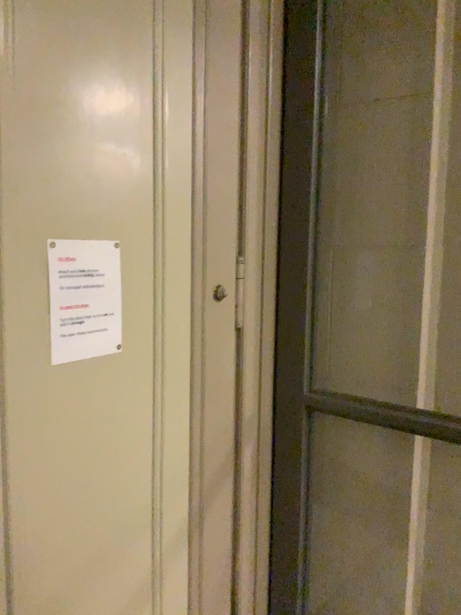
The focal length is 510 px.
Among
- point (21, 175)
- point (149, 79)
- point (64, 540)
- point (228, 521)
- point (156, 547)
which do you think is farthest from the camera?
point (228, 521)

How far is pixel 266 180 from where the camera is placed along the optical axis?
179cm

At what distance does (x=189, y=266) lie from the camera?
151 cm

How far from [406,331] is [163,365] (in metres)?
0.91

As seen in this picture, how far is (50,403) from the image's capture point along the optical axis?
3.95 feet

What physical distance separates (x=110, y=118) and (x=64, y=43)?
0.62 feet

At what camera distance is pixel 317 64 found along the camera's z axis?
66.8 inches

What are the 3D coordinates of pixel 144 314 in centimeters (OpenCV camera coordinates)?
(-24, 4, 141)

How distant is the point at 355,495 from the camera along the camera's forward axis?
196 cm

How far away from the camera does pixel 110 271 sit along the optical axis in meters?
1.31

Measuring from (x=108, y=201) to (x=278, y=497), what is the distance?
1.28 metres

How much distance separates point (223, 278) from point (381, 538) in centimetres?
116

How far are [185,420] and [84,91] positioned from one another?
3.12 feet

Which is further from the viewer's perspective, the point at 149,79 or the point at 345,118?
the point at 345,118

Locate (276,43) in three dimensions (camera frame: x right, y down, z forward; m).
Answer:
(0.16, -0.88, 1.74)

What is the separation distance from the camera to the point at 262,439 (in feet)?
6.17

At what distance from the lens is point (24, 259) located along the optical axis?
1125 millimetres

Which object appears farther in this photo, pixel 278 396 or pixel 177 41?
pixel 278 396

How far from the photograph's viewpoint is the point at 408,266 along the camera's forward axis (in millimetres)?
1811

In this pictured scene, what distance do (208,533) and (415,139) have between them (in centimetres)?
151

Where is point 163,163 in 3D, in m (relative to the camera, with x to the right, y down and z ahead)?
(-0.18, -0.38, 1.40)

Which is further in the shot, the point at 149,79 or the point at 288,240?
the point at 288,240

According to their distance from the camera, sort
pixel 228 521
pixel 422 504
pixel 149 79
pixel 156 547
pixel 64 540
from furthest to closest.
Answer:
1. pixel 422 504
2. pixel 228 521
3. pixel 156 547
4. pixel 149 79
5. pixel 64 540
